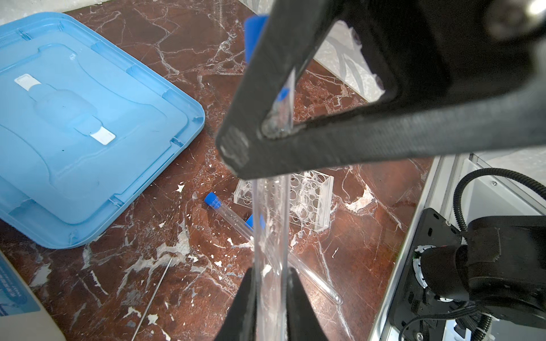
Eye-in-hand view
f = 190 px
The offset in depth of the surface at (55, 42) relative to the surface at (232, 225) is 0.049 metres.
The z-distance from the camera to the surface at (207, 112) is 0.333 metres.
In camera coordinates, the surface at (347, 327) has a depth of 0.246 metres.
